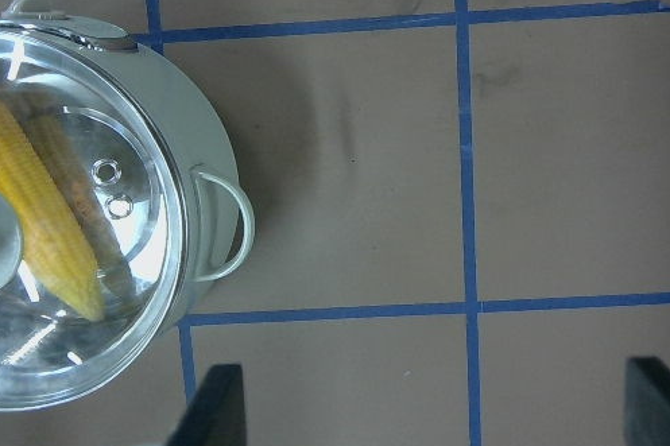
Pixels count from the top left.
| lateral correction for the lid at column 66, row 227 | Left |
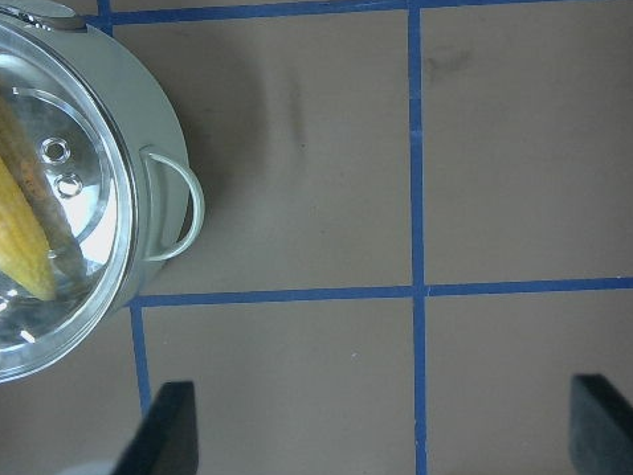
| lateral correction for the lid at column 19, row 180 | Left |
